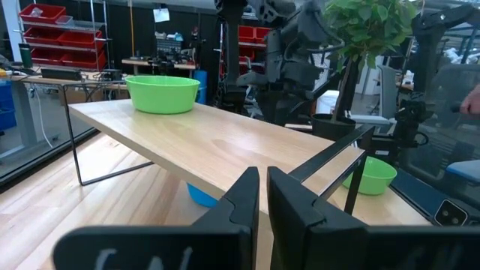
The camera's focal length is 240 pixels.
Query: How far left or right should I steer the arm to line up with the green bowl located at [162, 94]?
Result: Left 13.0 cm.
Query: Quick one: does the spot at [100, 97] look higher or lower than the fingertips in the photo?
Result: Higher.
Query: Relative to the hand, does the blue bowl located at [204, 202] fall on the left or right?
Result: Left.
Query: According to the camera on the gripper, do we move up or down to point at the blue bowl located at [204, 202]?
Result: Down.
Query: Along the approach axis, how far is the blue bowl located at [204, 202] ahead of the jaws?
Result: 27.2 cm.
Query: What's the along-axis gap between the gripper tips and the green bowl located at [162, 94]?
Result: 26.6 cm.
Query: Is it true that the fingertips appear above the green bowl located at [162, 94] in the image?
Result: No.
